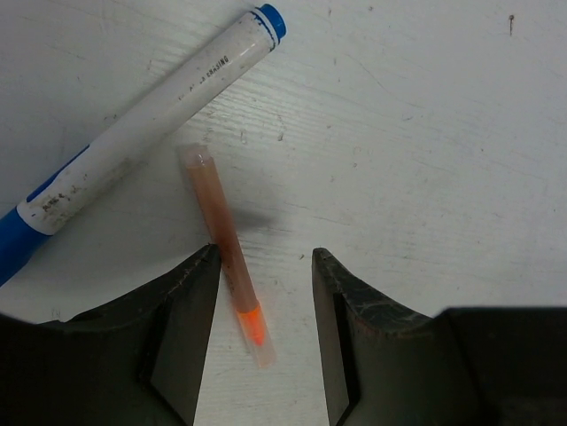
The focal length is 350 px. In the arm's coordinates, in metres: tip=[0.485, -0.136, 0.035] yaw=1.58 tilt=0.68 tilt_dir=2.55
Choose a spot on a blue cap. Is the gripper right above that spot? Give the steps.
Blue cap: at (19, 240)
Where the gripper would land: (249, 239)
Gap right in the picture: about -0.087 m
Gap up in the picture: about 0.018 m
Picture right, in the arm's axes = (cos(yaw), sin(yaw)) = (cos(1.58), sin(1.58)) = (-0.009, 1.000)
Picture up, in the arm's axes = (-sin(yaw), cos(yaw)) = (-1.000, -0.009)
Move = gap right * picture right + gap up * picture up = -0.087 * (-0.009, 1.000) + 0.018 * (-1.000, -0.009) = (-0.017, -0.087) m
Target = tip + move = (0.485, -0.136) + (-0.017, -0.087) = (0.468, -0.223) m
Length of the move = sqrt((-0.017)^2 + (-0.087)^2) = 0.089 m
Lined up (within 0.02 m)? 0.089 >= 0.02, so no
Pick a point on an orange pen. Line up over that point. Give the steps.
Orange pen: at (220, 238)
Where the gripper would land: (249, 239)
Gap right in the picture: about -0.015 m
Gap up in the picture: about 0.003 m
Picture right, in the arm's axes = (cos(yaw), sin(yaw)) = (cos(1.58), sin(1.58)) = (-0.009, 1.000)
Picture up, in the arm's axes = (-sin(yaw), cos(yaw)) = (-1.000, -0.009)
Move = gap right * picture right + gap up * picture up = -0.015 * (-0.009, 1.000) + 0.003 * (-1.000, -0.009) = (-0.003, -0.015) m
Target = tip + move = (0.485, -0.136) + (-0.003, -0.015) = (0.482, -0.151) m
Length of the move = sqrt((-0.003)^2 + (-0.015)^2) = 0.015 m
Already lined up (within 0.02 m)? 0.015 < 0.02, so yes
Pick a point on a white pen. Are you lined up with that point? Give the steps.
White pen: at (146, 110)
Where the gripper would land: (249, 239)
Gap right in the picture: about -0.040 m
Gap up in the picture: about 0.059 m
Picture right, in the arm's axes = (cos(yaw), sin(yaw)) = (cos(1.58), sin(1.58)) = (-0.009, 1.000)
Picture up, in the arm's axes = (-sin(yaw), cos(yaw)) = (-1.000, -0.009)
Move = gap right * picture right + gap up * picture up = -0.040 * (-0.009, 1.000) + 0.059 * (-1.000, -0.009) = (-0.059, -0.041) m
Target = tip + move = (0.485, -0.136) + (-0.059, -0.041) = (0.426, -0.177) m
Length of the move = sqrt((-0.059)^2 + (-0.041)^2) = 0.072 m
Lined up (within 0.02 m)? 0.072 >= 0.02, so no
